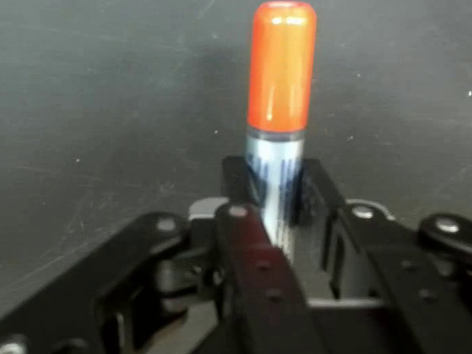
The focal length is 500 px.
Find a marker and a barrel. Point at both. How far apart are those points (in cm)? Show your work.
Marker: pixel (281, 113), depth ≈ 15.0 cm
Barrel: pixel (274, 165), depth ≈ 15.6 cm
Offset in the image plane ≈ 1.6 cm
Depth offset = 15.6 - 15.0 = 0.6 cm
Total distance = √(offset in the image plane² + depth offset²) = √(1.6² + 0.6²) = 1.7 cm
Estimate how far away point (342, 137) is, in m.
0.227
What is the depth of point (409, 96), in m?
0.220
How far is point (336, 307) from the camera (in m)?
0.096
